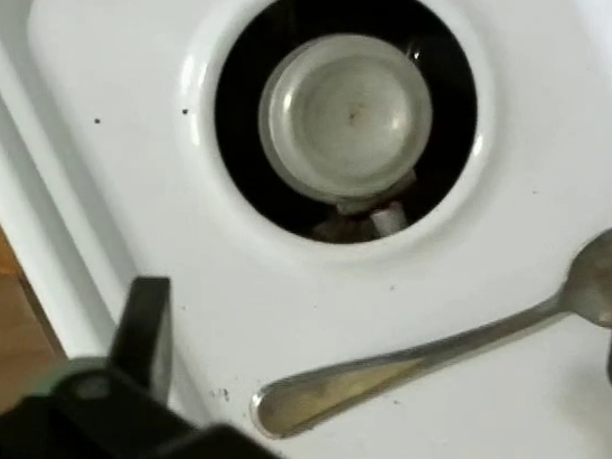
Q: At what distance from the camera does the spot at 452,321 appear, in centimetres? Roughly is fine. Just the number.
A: 33
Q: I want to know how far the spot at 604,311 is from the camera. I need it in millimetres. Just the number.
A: 330
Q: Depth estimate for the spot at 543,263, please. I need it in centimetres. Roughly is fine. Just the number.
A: 33
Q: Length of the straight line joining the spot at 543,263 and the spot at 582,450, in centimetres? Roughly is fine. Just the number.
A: 8
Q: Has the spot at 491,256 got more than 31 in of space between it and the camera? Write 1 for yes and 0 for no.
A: 0
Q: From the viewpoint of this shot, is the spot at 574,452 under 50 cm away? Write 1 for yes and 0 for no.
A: 1
